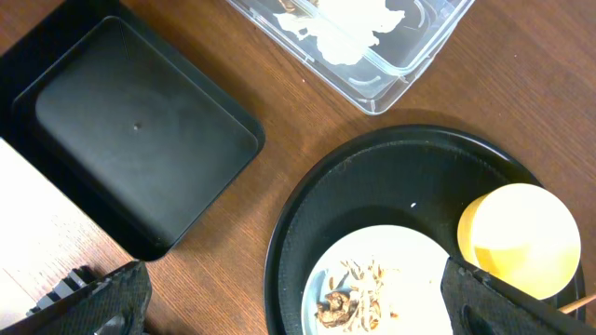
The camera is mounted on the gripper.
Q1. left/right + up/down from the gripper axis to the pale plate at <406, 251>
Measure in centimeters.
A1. Aligning the claw with the pale plate at <406, 251> in gripper coordinates takes 12.4 centimeters right and 16.6 centimeters down.

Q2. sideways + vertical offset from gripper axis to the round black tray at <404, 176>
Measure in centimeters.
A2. It's 12.8 centimeters right and 9.7 centimeters down in the gripper's frame.

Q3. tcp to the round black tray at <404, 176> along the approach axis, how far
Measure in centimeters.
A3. 25.3 centimeters in the pointing direction.

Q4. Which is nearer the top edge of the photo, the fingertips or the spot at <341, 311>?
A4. The fingertips are nearer the top of the photo than the spot at <341, 311>.

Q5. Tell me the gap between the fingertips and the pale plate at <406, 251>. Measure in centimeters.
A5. The gap is 28.7 centimeters.

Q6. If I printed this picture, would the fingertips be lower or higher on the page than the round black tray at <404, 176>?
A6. The fingertips are lower in the picture.

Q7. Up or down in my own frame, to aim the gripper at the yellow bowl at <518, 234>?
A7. To aim directly at the yellow bowl at <518, 234>, the end effector must shift, in its own frame, down.

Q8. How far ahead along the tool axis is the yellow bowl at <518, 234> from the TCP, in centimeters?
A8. Approximately 21.3 centimeters.

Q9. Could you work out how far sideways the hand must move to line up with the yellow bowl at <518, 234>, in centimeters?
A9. 25.9 centimeters right or so.

